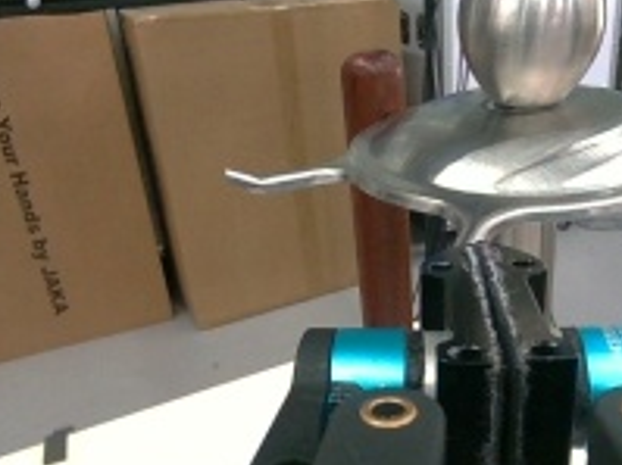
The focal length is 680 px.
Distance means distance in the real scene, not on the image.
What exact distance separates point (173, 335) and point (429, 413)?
2.082m

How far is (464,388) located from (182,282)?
6.636 ft

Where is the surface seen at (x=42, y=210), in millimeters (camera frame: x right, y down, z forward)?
(-705, -54, 1935)

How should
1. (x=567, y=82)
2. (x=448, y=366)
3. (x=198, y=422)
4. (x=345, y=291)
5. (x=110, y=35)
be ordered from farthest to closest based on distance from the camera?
(x=345, y=291), (x=110, y=35), (x=198, y=422), (x=567, y=82), (x=448, y=366)

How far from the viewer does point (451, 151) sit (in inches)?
5.54

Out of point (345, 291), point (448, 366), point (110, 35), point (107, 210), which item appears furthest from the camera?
point (345, 291)

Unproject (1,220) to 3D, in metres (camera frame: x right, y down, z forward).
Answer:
(-0.797, -0.028, 1.910)

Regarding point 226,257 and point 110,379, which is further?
point 226,257

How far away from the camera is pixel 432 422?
67mm

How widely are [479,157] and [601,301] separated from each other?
6.855 ft

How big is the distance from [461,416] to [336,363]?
0.018 metres

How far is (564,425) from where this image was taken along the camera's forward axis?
0.077 metres

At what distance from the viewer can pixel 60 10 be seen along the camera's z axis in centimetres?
114.4

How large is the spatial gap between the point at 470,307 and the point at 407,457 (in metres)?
0.033

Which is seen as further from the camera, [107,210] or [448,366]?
[107,210]

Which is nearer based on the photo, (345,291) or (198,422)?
(198,422)

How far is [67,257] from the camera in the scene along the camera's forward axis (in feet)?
6.574

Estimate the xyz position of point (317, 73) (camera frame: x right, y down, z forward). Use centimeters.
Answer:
(2.6, -44.7, 196.2)

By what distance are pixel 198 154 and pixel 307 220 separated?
1.279 ft

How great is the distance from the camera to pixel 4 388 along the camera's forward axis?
193.0 centimetres

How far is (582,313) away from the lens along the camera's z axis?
77.61 inches

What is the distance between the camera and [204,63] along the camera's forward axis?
1.845 meters

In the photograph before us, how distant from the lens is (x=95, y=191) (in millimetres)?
1967
